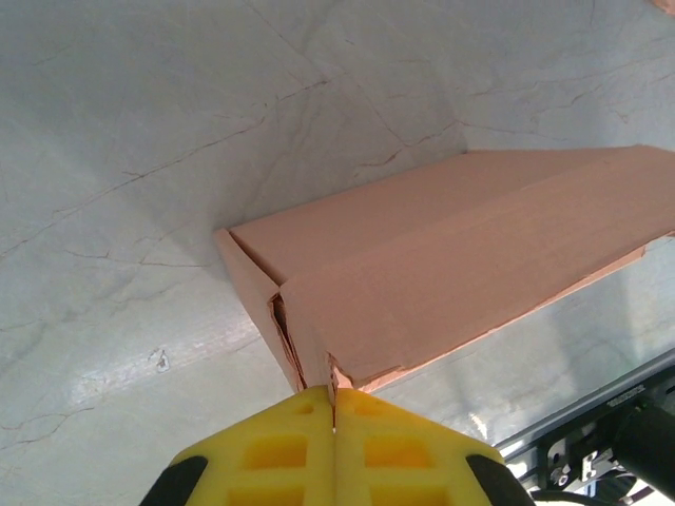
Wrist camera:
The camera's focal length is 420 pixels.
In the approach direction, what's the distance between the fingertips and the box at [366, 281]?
0.020 m
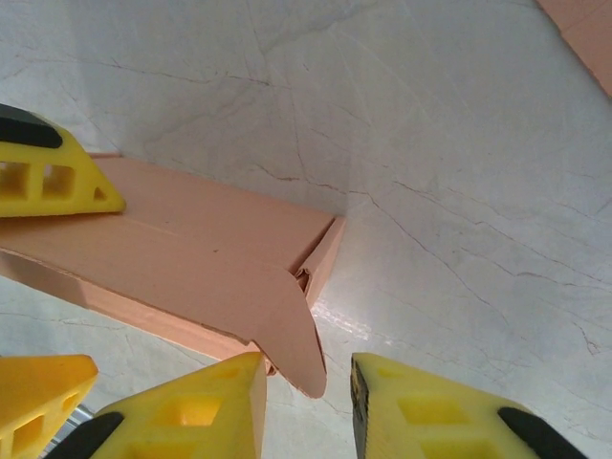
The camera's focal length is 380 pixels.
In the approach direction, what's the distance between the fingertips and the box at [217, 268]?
0.024 m
